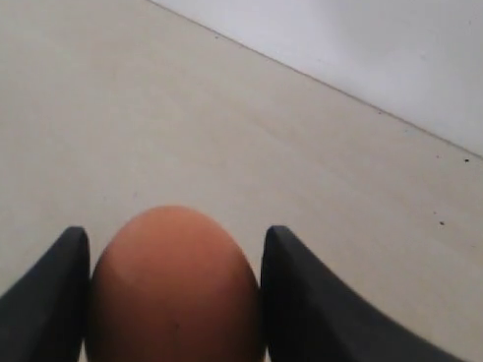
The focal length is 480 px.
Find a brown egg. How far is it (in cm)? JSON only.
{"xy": [175, 322], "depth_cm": 9.0}
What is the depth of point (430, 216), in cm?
24.3
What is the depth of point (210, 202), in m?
0.28
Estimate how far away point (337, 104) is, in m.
0.32
